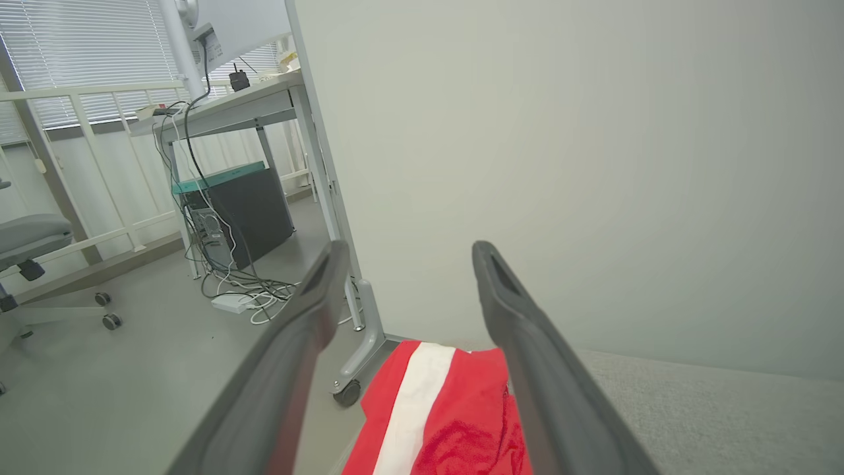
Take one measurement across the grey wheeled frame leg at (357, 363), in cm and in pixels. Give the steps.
Physical size ≈ 26.7 cm
Endpoints: (347, 406), (374, 299)
Size in pixels = √((374 − 347)² + (406 − 299)²) = 110 px
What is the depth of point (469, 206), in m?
0.629
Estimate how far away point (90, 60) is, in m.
1.874
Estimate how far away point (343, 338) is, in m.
1.047
